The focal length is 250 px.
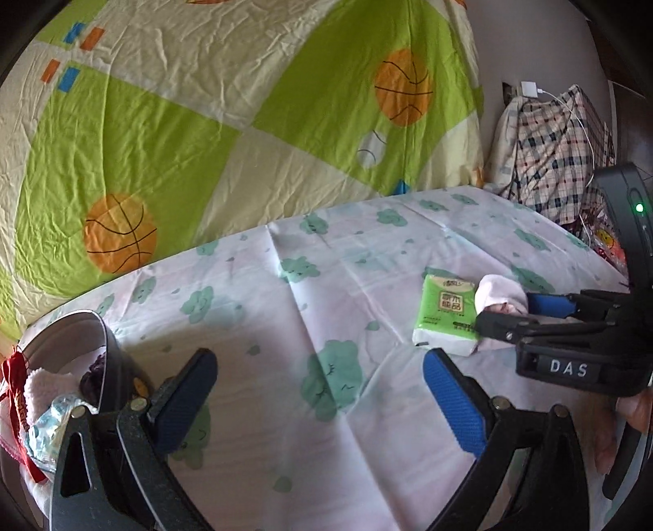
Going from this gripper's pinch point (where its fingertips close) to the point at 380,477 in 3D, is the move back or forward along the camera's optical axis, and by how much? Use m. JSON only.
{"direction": "back", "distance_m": 0.023}

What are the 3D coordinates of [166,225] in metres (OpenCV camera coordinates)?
(-0.244, -0.086, 0.339)

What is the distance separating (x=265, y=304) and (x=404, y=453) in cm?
18.7

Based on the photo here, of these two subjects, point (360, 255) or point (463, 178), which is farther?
point (463, 178)

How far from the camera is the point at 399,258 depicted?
28.2 cm

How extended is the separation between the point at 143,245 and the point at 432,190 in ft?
1.841

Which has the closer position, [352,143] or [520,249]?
[520,249]

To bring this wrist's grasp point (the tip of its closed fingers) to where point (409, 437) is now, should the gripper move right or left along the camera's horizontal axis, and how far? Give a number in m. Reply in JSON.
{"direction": "right", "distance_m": 0.057}

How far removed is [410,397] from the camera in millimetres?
148

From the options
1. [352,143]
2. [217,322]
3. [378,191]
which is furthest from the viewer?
[378,191]

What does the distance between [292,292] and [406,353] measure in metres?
0.131

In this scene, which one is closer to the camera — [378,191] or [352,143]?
[352,143]

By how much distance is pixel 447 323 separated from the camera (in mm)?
162

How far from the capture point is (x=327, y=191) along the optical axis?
420mm

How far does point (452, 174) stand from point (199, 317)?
1.799 feet

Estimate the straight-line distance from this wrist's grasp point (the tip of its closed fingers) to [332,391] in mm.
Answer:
55

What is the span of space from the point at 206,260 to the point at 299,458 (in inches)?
12.08

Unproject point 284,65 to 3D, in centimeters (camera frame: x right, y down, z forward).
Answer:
(-5.0, -30.6, 25.8)

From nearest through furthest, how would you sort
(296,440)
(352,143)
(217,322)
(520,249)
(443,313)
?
(296,440)
(443,313)
(217,322)
(520,249)
(352,143)

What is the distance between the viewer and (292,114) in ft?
1.048

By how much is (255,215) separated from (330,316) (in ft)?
0.853

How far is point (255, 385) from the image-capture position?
6.84 inches

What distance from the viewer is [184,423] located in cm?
7.0

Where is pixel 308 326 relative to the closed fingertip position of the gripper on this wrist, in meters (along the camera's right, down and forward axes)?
(-0.009, 0.006, 0.087)

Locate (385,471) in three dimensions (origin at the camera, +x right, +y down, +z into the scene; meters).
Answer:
(0.039, 0.112, 0.110)

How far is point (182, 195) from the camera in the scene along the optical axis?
32.2cm

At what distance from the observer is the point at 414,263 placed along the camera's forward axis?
0.270m
